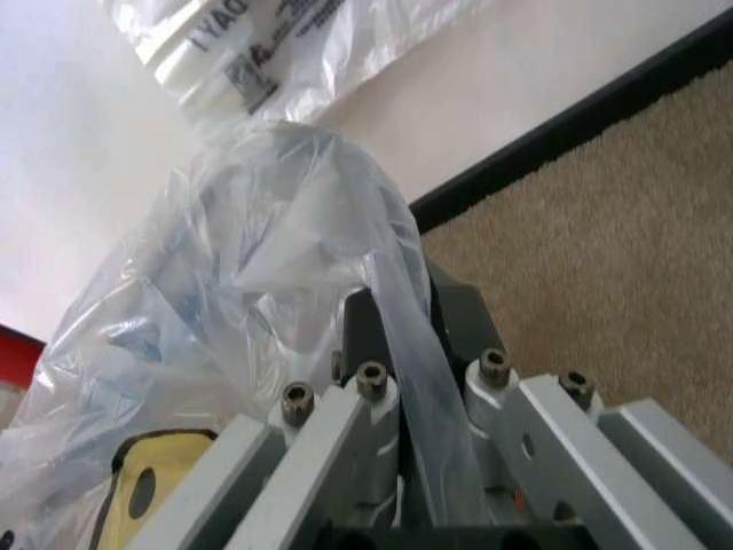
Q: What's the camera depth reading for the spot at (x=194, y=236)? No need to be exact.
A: 16 centimeters.
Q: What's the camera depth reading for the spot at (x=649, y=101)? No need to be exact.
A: 43 centimeters.
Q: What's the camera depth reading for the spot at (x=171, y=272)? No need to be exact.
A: 16 centimeters.
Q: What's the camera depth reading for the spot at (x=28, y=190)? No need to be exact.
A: 50 centimeters.
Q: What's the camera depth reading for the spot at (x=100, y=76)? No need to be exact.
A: 40 centimeters.
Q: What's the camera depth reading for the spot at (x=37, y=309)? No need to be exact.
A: 68 centimeters.
